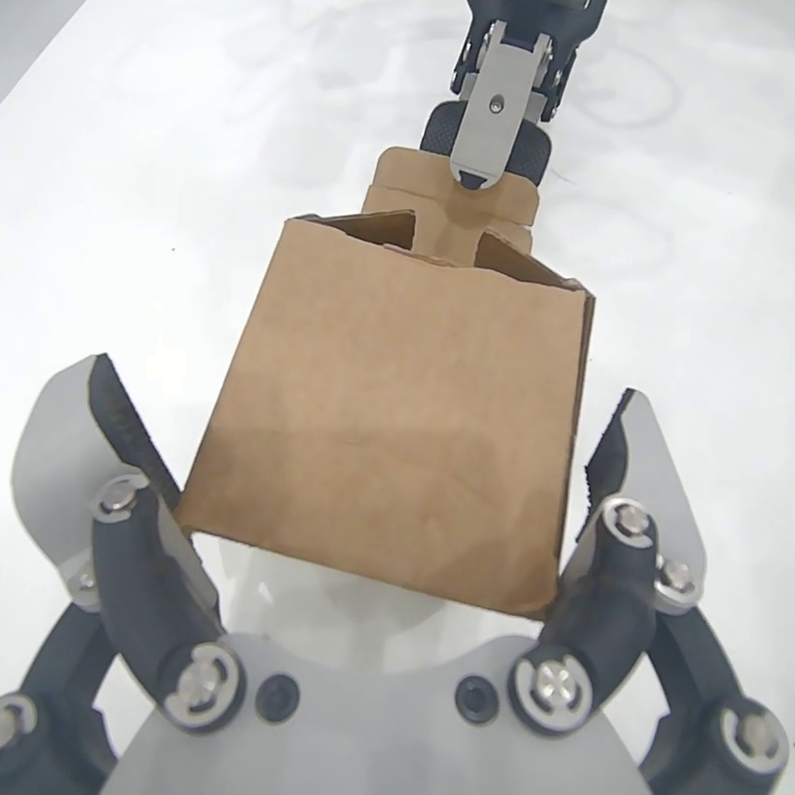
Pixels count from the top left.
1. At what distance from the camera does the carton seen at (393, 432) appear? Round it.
0.10 m
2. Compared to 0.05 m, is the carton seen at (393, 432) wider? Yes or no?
yes
